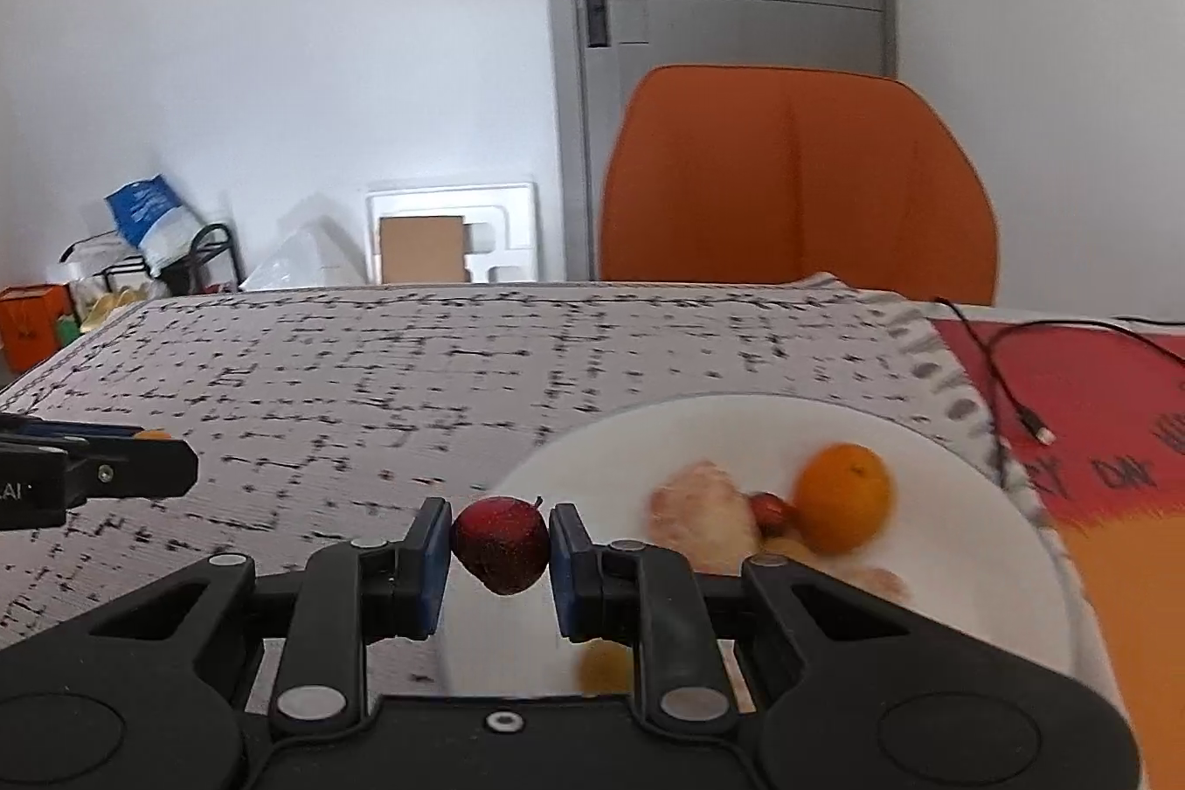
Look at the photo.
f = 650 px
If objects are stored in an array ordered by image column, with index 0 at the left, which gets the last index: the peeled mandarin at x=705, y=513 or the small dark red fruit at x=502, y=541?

the peeled mandarin

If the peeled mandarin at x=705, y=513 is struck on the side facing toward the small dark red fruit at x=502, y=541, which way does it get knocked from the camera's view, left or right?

right

